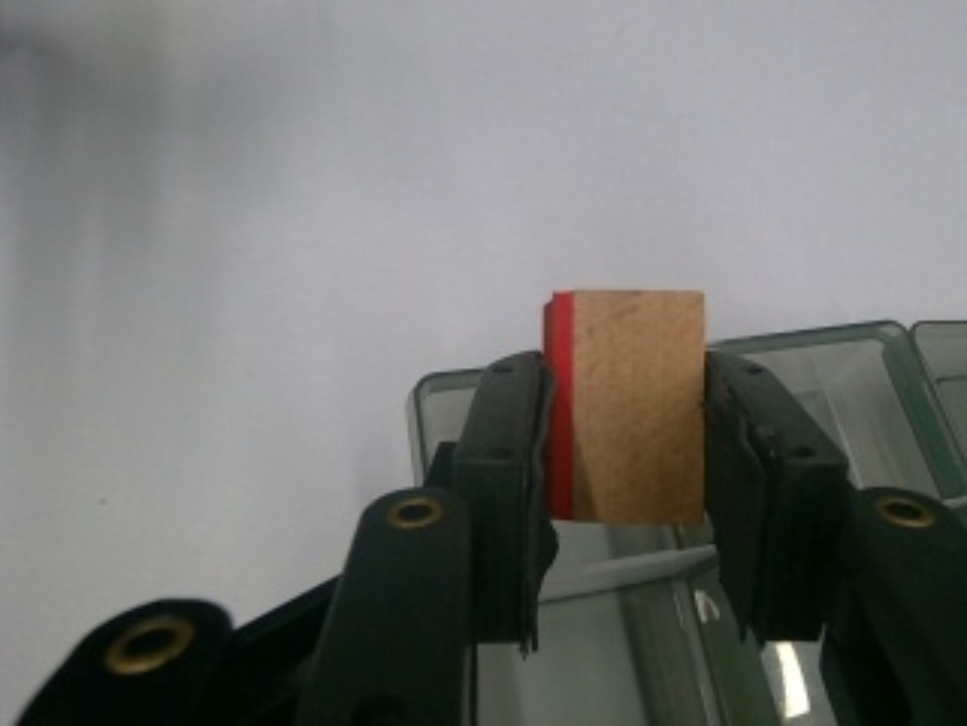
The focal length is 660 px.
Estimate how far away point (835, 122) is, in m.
0.268
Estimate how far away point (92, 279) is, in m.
0.196
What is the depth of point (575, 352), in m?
0.085
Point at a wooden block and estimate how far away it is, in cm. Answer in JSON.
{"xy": [624, 337], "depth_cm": 8.4}
